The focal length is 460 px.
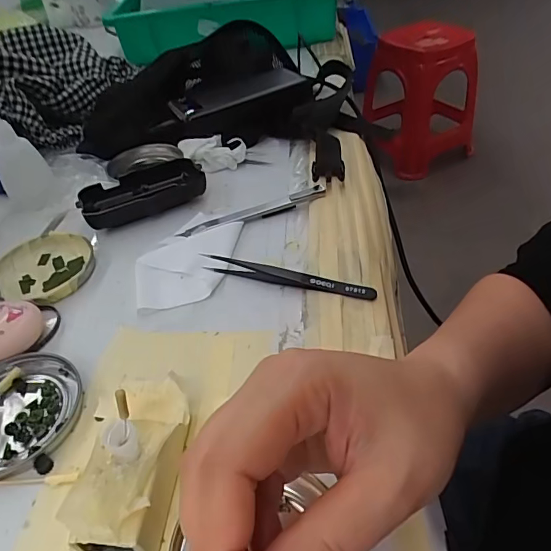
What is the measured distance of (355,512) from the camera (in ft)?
0.464

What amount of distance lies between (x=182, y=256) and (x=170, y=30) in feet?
1.726

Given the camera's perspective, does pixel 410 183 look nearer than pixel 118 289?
No

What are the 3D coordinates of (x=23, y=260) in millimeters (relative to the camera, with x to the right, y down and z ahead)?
(-209, -13, 378)

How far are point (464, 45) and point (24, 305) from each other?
1929 mm

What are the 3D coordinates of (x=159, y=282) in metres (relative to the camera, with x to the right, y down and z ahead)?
(-0.087, 0.005, 0.344)

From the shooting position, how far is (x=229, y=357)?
290 mm

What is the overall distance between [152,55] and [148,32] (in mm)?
62

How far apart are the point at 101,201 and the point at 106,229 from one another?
0.123 ft

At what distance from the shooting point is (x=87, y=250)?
376mm

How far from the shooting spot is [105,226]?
394 millimetres

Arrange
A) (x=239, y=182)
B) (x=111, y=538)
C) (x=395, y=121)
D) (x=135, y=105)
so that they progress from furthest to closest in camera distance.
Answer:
(x=395, y=121)
(x=135, y=105)
(x=239, y=182)
(x=111, y=538)

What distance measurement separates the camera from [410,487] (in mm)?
149

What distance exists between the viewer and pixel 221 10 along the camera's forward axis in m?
0.658

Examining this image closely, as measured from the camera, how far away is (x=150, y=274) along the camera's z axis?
35.0cm

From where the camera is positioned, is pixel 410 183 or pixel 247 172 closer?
pixel 247 172

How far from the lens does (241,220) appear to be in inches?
15.27

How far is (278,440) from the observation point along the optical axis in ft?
0.472

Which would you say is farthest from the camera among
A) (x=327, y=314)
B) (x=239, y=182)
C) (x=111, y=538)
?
(x=239, y=182)

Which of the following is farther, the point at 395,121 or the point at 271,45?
the point at 395,121

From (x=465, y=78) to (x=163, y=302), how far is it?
1808 millimetres

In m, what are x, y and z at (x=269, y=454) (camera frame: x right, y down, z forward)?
(-0.002, 0.055, 0.141)

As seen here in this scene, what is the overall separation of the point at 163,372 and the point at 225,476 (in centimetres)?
16.4
